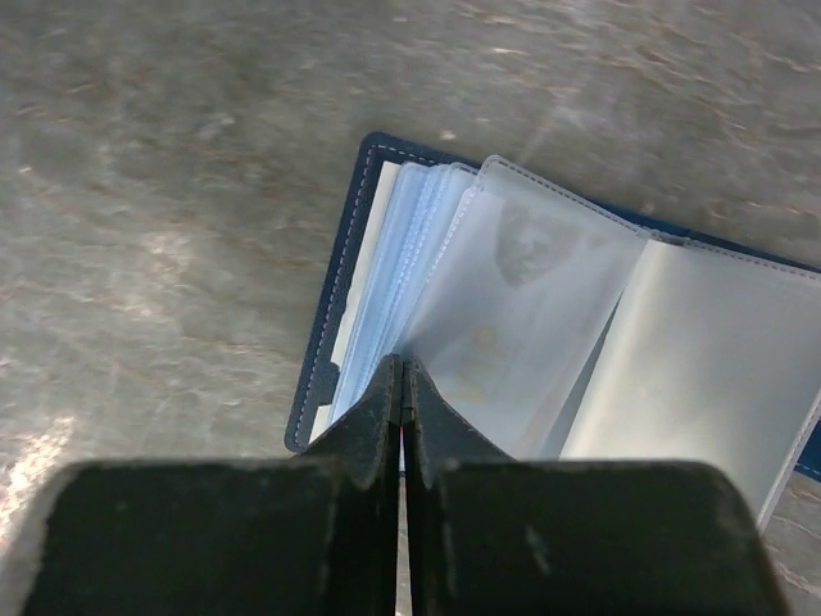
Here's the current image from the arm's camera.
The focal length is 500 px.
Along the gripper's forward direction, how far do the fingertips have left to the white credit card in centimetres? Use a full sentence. Along the tool axis, the white credit card sits beyond the tool tip by 4.5 centimetres.
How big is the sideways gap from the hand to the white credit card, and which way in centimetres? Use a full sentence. Taken left-right from the claw, the white credit card is located 0.3 centimetres to the left.
